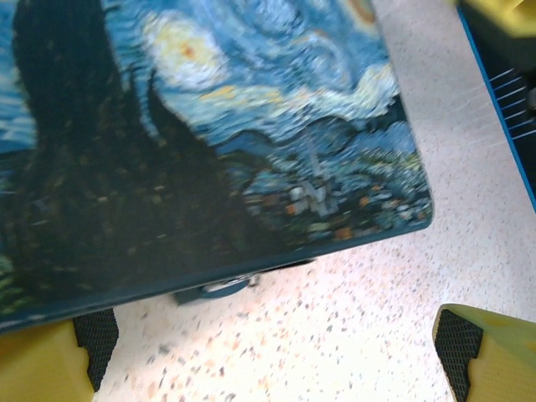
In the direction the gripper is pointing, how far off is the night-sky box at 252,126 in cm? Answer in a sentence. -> The axial distance from the jaws to the night-sky box at 252,126 is 2.6 cm.
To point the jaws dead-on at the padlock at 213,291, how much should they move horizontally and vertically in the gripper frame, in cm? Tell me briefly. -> The gripper should go 2.7 cm left and 3.3 cm down.
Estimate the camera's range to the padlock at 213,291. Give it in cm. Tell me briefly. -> The camera depth at the padlock at 213,291 is 15.0 cm.
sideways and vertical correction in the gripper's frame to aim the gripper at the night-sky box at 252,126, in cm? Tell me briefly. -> You'd move 0.6 cm left and 4.9 cm up.
